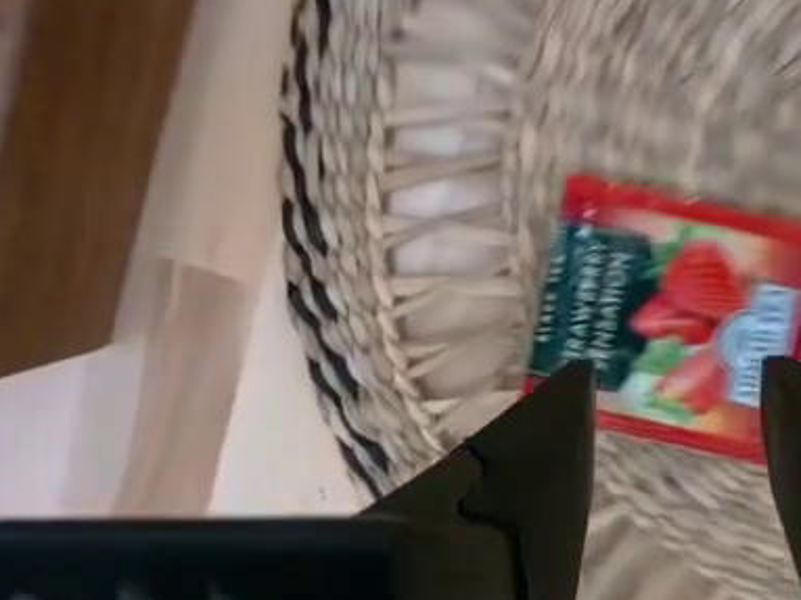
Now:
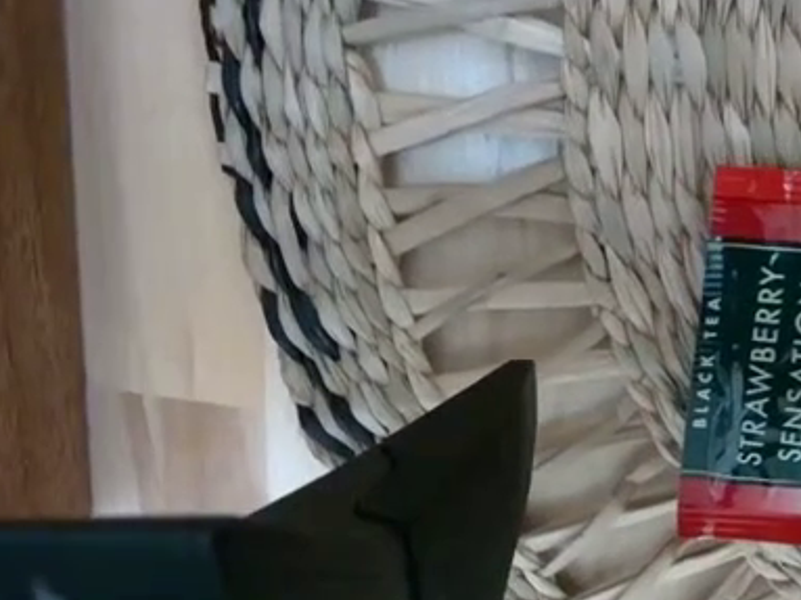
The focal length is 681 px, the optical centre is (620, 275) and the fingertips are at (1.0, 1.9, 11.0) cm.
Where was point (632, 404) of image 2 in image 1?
[516, 317]
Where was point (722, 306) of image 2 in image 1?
[565, 261]
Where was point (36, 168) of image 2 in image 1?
[158, 90]
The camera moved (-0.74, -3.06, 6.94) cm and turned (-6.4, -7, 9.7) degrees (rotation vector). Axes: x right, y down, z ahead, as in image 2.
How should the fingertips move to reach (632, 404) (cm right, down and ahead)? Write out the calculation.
Same point in image 1: (516, 317)
Lens distortion: small
Without the rotation = (516, 317) rotated by (6.4, 7, -9.7) degrees = (602, 251)
Shift in y = 251 − 404 = -153 px
Pixels from centre = 251 − 275 = -24 px
Depth = (focal length × move down − pixels from centre × move ahead) ÷ shift = (681 × (-3.06) − (-24) × 6.94) ÷ (-153) = (-2083.86 − (-166.56)) ÷ (-153) = -1917.3 ÷ (-153) = 12.5 cm
Right of the camera = (x − centre x) × depth ÷ focal length = (632 − 620) × 12.5 ÷ 681 = 0.2 cm
Down from the camera = (y − centre y) × depth ÷ focal length = (404 − 275) × 12.5 ÷ 681 = 2.4 cm
Offset = (right, down, depth) − fingertips = (0.2, 2.4, 12.5) − (1.0, 1.9, 11.0) = (-0.8, 0.5, 1.5) cm
Between the fingers? maybe
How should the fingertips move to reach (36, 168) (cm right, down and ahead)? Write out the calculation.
Same point in image 1: (158, 90)
Lens distortion: small
Without the rotation = (158, 90) rotated by (6.4, 7, -9.7) degrees = (230, 94)
Shift in x = 230 − 36 = 194 px
Pixels from centre = 230 − 620 = -390 px
Depth = (focal length × move right − pixels from centre × move ahead) ÷ shift = (681 × (-0.74) − (-390) × 6.94) ÷ 194 = (-503.94 − (-2706.6)) ÷ 194 = 2202.66 ÷ 194 = 11.4 cm
Right of the camera = (x − centre x) × depth ÷ focal length = (36 − 620) × 11.4 ÷ 681 = -9.8 cm
Down from the camera = (y − centre y) × depth ÷ focal length = (168 − 275) × 11.4 ÷ 681 = -1.8 cm
Offset = (right, down, depth) − fingertips = (-9.8, -1.8, 11.4) − (1.0, 1.9, 11.0) = (-10.8, -3.7, 0.4) cm
Between the fingers? no
